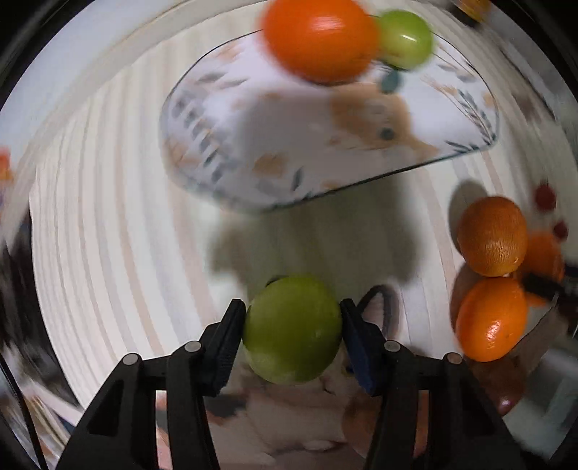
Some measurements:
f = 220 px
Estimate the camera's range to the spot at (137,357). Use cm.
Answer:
Looks like 6.1 cm.
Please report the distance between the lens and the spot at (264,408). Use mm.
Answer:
Around 132 mm.
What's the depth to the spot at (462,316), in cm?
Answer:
10.5 cm from the camera.
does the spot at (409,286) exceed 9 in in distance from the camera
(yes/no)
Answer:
No
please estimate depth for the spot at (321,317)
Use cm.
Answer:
It's roughly 9.2 cm from the lens.
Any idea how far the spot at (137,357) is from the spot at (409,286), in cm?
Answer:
Looks like 15.0 cm.
